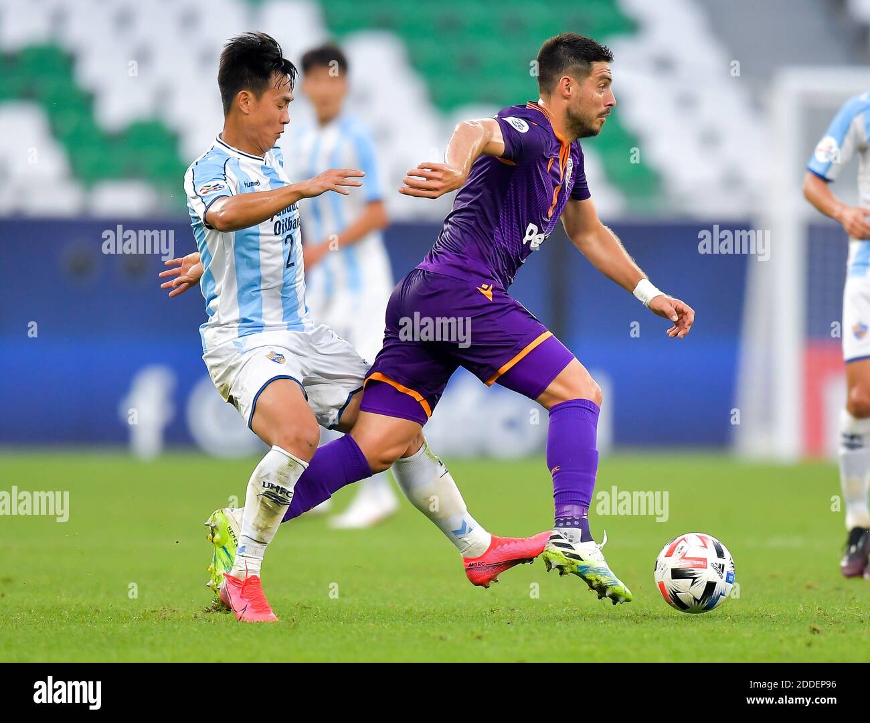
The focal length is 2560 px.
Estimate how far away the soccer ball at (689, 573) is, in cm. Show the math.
Edges: (654, 573), (735, 573)
Actual span ≈ 29.3 cm
Apparent span = 735 - 654 = 81 px
Depth = focal length × actual span / apparent span = 2560 × 29.3 / 81 = 926.0 cm
